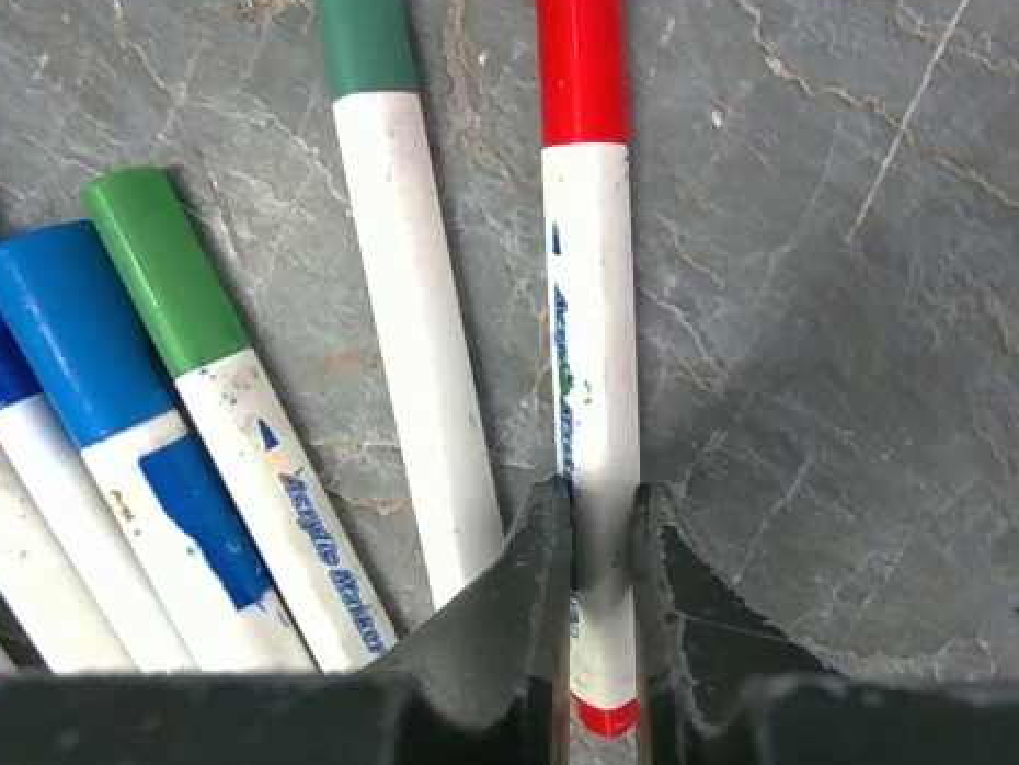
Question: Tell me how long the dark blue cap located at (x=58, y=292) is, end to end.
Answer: 3.0 centimeters.

